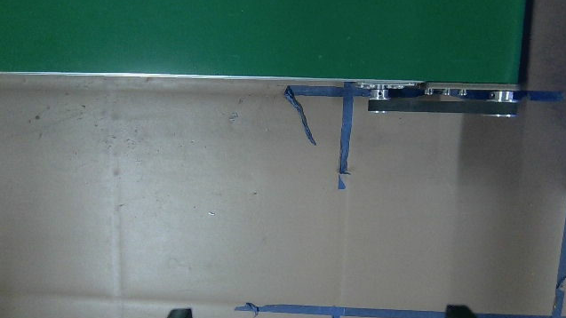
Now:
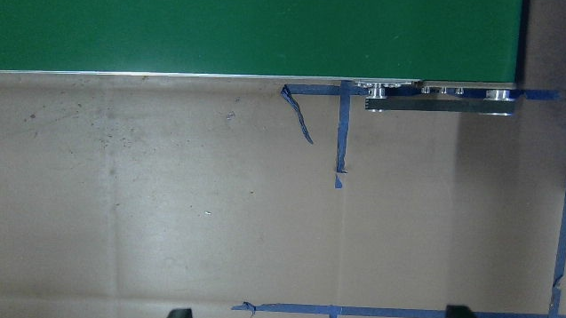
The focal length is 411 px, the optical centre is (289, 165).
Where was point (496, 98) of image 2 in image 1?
[499, 99]
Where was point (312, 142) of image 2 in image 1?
[315, 143]
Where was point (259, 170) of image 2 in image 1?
[262, 172]
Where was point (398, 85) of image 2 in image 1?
[401, 87]
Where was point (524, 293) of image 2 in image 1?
[527, 295]
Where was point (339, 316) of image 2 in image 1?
[342, 317]
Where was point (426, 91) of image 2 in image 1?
[430, 92]
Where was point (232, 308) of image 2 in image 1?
[235, 309]
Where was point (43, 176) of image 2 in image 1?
[48, 177]
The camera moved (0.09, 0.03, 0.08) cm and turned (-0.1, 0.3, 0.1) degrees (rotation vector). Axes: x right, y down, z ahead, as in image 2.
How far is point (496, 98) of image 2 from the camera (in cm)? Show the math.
In image 1: (499, 99)
Lens distortion: small
Corrected for the turn = (499, 99) rotated by (0.1, -0.3, -0.1) degrees = (496, 98)
Disparity in x = 496 - 496 = 0 px, too small to triangulate
Estimated depth ≈ 34.7 cm
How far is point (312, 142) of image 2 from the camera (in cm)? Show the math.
In image 1: (315, 143)
Lens distortion: small
Corrected for the turn = (315, 143) rotated by (0.1, -0.3, -0.1) degrees = (313, 142)
Disparity in x = 313 - 312 = 1 px, too small to triangulate
Estimated depth ≈ 43.1 cm
